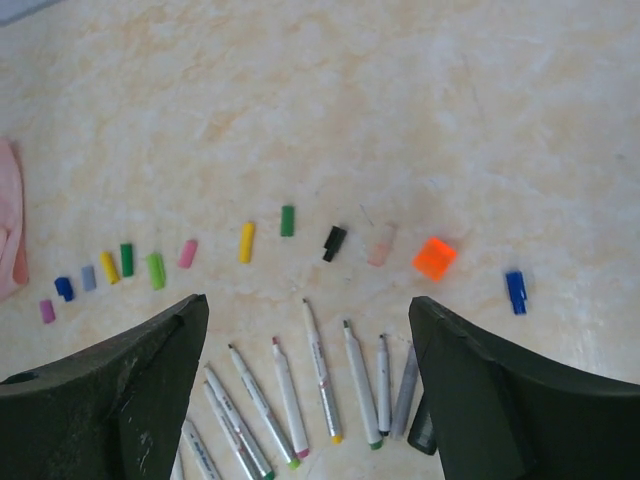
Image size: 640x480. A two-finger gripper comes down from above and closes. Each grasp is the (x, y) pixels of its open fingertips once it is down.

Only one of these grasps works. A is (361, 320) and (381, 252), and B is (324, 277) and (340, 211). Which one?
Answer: B

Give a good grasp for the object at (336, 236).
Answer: [[320, 237], [350, 252]]

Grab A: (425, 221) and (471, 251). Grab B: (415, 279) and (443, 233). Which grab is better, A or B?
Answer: B

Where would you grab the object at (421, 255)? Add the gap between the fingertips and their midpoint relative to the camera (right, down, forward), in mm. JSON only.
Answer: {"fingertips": [[423, 290], [456, 235]], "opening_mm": 55, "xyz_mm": [103, 17, 336]}

